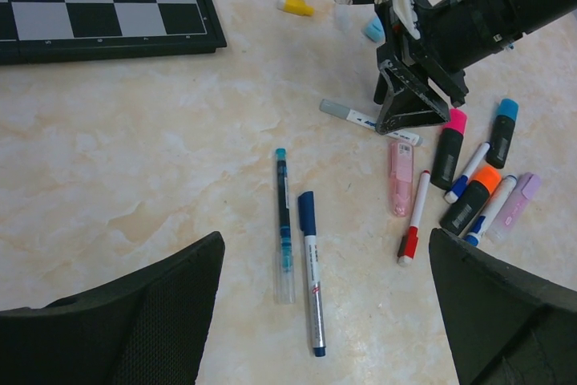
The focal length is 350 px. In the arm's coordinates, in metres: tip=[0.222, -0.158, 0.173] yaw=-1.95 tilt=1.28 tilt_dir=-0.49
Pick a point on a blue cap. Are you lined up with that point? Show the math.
Blue cap: at (304, 200)
Going straight down, the gripper lands at: (261, 285)
Gap right in the picture ≈ 0.032 m
Gap up in the picture ≈ 0.075 m
Picture right, in the arm's axes = (cos(yaw), sin(yaw)) = (cos(-1.95), sin(-1.95)) = (-0.370, -0.929)
Picture up, in the arm's axes = (-sin(yaw), cos(yaw)) = (0.929, -0.370)
Move = gap right * picture right + gap up * picture up = 0.032 * (-0.370, -0.929) + 0.075 * (0.929, -0.370) = (0.058, -0.057) m
Goal = tip + move = (0.222, -0.158) + (0.058, -0.057) = (0.280, -0.215) m
Distance to move = sqrt(0.058^2 + (-0.057)^2) = 0.081 m
Lined up (within 0.02 m)? 0.081 >= 0.02, so no
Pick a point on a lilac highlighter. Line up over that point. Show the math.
Lilac highlighter: at (526, 188)
Going straight down, the gripper lands at: (261, 285)
Gap right in the picture ≈ 0.309 m
Gap up in the picture ≈ 0.126 m
Picture right, in the arm's axes = (cos(yaw), sin(yaw)) = (cos(-1.95), sin(-1.95)) = (-0.370, -0.929)
Picture up, in the arm's axes = (-sin(yaw), cos(yaw)) = (0.929, -0.370)
Move = gap right * picture right + gap up * picture up = 0.309 * (-0.370, -0.929) + 0.126 * (0.929, -0.370) = (0.003, -0.334) m
Goal = tip + move = (0.222, -0.158) + (0.003, -0.334) = (0.225, -0.492) m
Distance to move = sqrt(0.003^2 + (-0.334)^2) = 0.334 m
Lined up already (within 0.02 m)? 0.334 >= 0.02, so no
